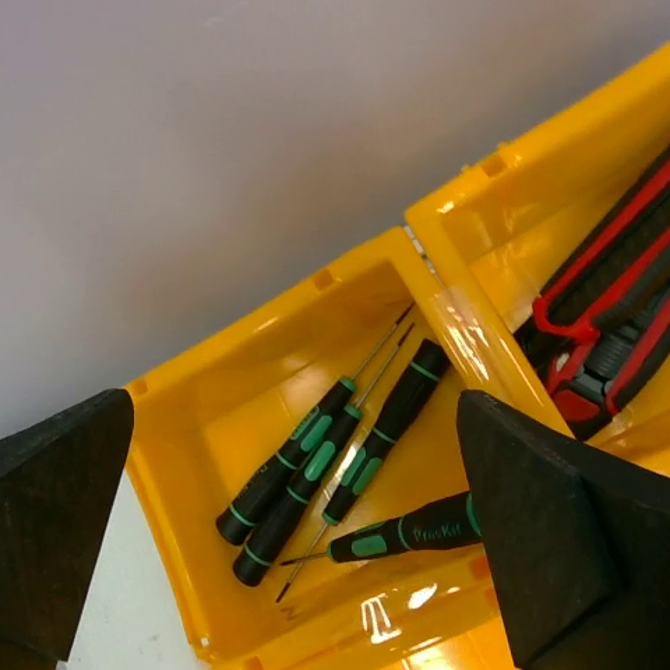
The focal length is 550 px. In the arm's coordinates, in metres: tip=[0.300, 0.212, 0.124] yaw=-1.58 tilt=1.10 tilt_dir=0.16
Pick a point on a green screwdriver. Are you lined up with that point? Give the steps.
Green screwdriver: pixel (264, 487)
Spot straight below the gripper: (378, 419)
Error right in the image ~ -0.056 m
Error up in the image ~ -0.032 m
Image right, in the arm's axes = (cos(yaw), sin(yaw)) = (cos(-1.58), sin(-1.58)) = (-0.009, -1.000)
Image up, in the arm's axes = (-sin(yaw), cos(yaw)) = (1.000, -0.009)
Move = error right * image right + error up * image up = -0.056 * (-0.009, -1.000) + (-0.032) * (1.000, -0.009) = (-0.031, 0.056) m
New position = tip + move = (0.300, 0.212) + (-0.031, 0.056) = (0.269, 0.268) m
Distance to move = sqrt((-0.031)**2 + 0.056**2) = 0.064 m
Lined up (within 0.02 m)? 0.064 >= 0.02, so no
